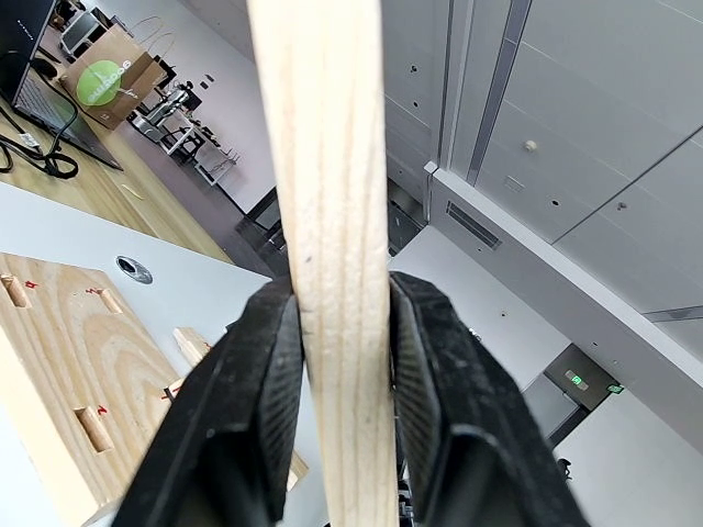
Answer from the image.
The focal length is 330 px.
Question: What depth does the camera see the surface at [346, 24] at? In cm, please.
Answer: approximately 6.4 cm

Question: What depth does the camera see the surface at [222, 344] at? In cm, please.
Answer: approximately 6.5 cm

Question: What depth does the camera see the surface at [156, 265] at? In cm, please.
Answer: approximately 55.8 cm

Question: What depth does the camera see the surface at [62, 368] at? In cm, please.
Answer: approximately 24.6 cm

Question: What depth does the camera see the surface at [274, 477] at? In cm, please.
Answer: approximately 6.3 cm

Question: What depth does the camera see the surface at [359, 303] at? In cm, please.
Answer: approximately 7.7 cm

